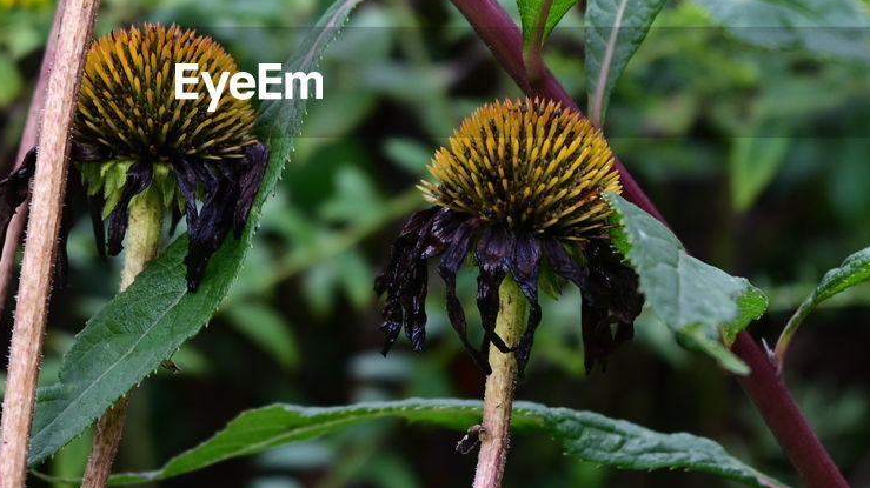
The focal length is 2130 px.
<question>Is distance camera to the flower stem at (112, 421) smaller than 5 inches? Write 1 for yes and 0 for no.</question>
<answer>0</answer>
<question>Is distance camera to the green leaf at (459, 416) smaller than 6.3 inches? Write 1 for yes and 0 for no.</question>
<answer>0</answer>
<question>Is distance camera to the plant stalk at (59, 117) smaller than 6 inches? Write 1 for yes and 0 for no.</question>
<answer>0</answer>
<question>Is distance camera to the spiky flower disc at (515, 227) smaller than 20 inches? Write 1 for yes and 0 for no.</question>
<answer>1</answer>
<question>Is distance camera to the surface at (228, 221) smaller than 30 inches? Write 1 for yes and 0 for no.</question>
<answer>1</answer>
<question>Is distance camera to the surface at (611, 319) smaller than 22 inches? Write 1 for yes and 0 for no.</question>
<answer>1</answer>
